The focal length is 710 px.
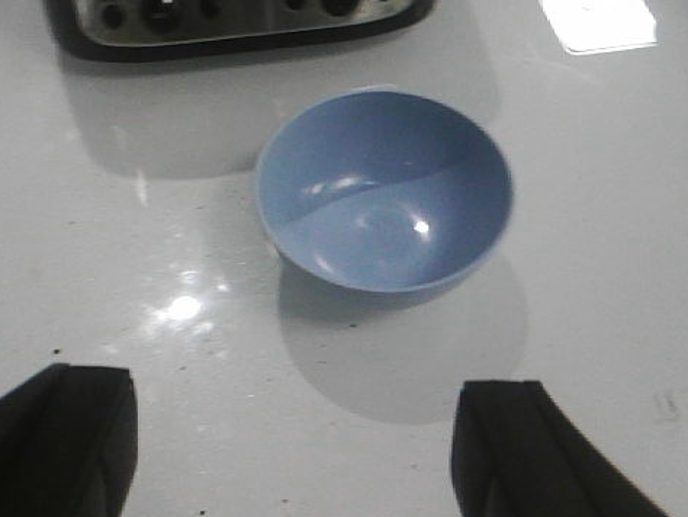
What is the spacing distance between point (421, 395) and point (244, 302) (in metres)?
0.107

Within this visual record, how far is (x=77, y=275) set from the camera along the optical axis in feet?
1.293

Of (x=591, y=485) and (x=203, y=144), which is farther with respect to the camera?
(x=203, y=144)

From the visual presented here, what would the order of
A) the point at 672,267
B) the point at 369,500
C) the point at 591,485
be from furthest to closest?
the point at 672,267, the point at 369,500, the point at 591,485

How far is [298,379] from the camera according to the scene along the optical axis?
1.197 feet

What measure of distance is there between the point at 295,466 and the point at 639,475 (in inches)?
6.37

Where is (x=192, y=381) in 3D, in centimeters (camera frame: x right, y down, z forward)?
(-7.8, 6.3, 36.1)

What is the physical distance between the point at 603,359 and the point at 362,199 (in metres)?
0.156

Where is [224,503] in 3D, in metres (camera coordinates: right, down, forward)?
(-0.056, 0.113, 0.328)

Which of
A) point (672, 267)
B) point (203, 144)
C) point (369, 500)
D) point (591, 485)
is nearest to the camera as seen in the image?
point (591, 485)

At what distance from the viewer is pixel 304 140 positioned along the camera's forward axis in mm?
398

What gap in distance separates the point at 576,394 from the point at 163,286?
22.5 centimetres

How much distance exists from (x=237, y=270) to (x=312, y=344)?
64 millimetres

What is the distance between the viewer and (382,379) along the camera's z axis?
367 millimetres

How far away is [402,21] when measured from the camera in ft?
1.622

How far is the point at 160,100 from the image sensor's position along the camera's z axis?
1.555 ft

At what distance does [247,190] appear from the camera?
0.434 metres

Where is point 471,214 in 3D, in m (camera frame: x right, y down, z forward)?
(0.069, -0.024, 0.392)

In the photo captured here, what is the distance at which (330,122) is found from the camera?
40.4 cm

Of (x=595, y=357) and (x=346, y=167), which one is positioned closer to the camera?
(x=595, y=357)

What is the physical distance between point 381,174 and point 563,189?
0.372 ft

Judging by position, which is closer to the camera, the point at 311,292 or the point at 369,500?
the point at 369,500

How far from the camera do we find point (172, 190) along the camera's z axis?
431mm
